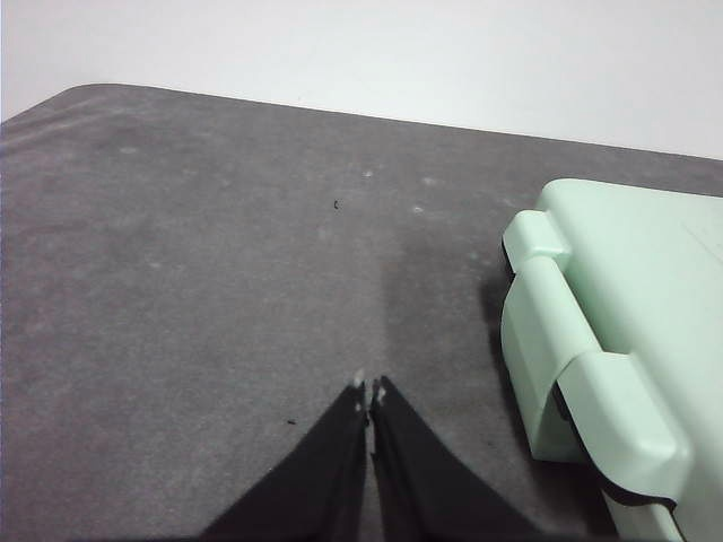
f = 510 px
pixel (109, 455) camera range: 0.23 m
pixel (234, 29) rearward offset from pixel (197, 191): 0.19 m
estimated depth of pixel (94, 70): 0.66 m
3D distance between pixel (234, 29) and pixel (446, 522): 0.68 m
